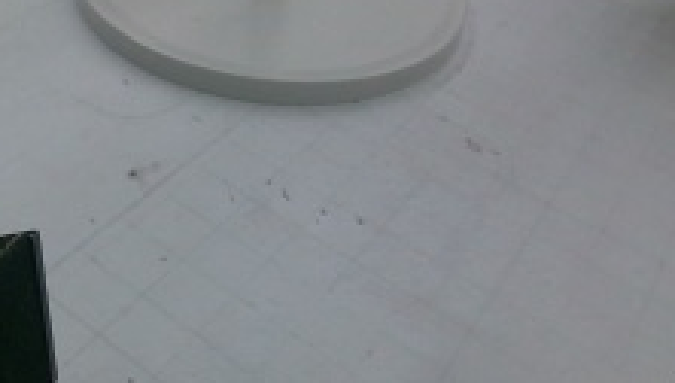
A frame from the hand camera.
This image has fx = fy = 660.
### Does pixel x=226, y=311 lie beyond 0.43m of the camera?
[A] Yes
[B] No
B

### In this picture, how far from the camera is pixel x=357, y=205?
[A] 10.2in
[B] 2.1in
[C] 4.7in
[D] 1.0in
A

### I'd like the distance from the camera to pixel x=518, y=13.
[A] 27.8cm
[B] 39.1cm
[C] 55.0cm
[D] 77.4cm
B

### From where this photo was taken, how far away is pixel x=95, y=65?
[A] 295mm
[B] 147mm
A

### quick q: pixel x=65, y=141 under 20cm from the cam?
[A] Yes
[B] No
B

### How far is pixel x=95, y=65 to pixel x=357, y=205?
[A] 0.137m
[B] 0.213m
A

